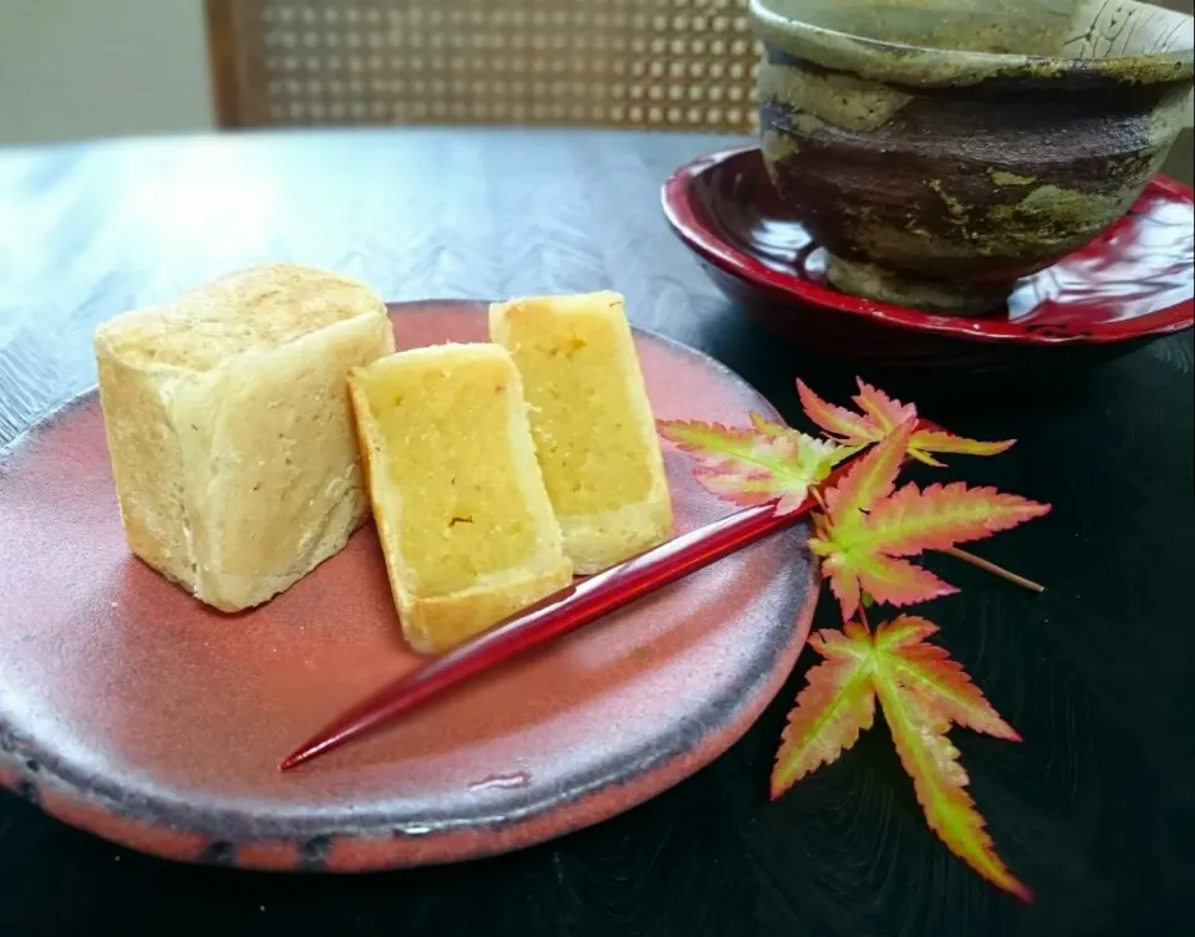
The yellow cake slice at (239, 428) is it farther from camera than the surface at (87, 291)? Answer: no
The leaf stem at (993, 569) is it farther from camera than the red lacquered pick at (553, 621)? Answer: yes
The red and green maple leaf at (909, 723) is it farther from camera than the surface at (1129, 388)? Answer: no
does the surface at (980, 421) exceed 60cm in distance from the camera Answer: no
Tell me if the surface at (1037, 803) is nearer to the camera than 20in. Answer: yes
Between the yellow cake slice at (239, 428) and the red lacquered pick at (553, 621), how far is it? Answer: about 5.8cm
